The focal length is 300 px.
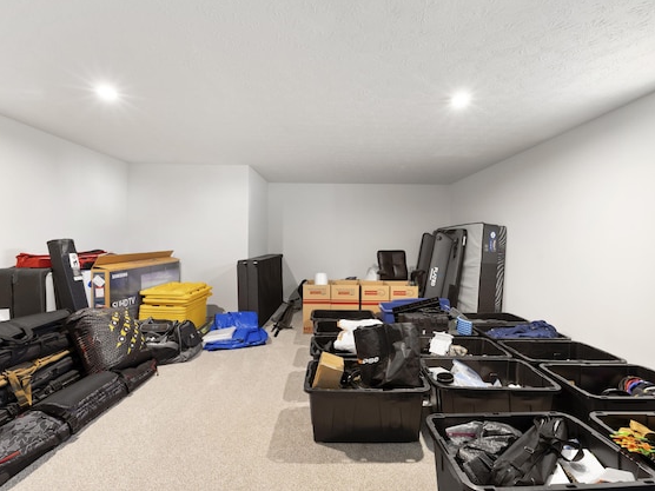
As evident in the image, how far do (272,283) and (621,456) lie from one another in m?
4.58

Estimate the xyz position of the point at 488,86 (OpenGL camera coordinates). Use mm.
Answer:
(1218, 1200, -2252)

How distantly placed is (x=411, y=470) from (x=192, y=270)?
4277 millimetres

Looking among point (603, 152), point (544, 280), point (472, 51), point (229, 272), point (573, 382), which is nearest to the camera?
point (472, 51)

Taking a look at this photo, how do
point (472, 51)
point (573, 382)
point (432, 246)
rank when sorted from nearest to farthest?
point (472, 51), point (573, 382), point (432, 246)

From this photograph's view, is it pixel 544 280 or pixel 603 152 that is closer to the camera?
pixel 603 152

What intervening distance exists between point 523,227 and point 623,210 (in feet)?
4.43

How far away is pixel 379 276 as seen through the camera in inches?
231

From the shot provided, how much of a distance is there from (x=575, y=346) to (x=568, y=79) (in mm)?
2239

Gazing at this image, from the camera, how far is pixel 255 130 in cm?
328

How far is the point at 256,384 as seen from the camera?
2.75 m

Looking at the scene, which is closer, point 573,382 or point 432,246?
point 573,382

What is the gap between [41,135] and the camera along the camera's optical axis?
3.42 m

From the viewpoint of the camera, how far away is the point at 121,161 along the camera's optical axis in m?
4.77

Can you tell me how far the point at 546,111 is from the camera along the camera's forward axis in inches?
105

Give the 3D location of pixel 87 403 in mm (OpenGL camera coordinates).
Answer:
(-1681, -1111, -2176)

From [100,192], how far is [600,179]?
233 inches

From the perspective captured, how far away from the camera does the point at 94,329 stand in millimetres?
2644

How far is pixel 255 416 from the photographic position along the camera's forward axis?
2.25m

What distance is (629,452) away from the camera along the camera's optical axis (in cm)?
127

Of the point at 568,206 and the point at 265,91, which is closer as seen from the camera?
the point at 265,91

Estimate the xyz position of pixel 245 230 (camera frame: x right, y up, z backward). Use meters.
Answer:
(-1.30, 0.24, -4.88)

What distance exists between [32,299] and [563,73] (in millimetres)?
4721
